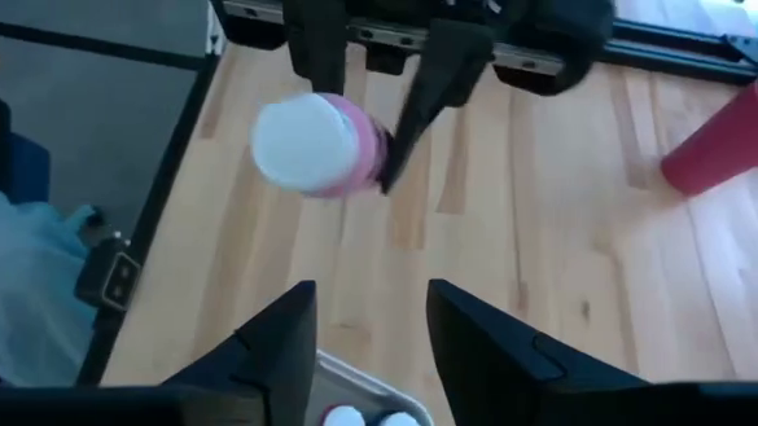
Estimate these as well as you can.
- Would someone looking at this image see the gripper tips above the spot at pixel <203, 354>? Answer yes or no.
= Yes.
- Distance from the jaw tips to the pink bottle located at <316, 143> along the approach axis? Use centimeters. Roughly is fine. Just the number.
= 2
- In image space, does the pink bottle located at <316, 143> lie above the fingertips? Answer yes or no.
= Yes.
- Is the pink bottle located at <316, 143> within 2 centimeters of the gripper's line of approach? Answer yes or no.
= No.
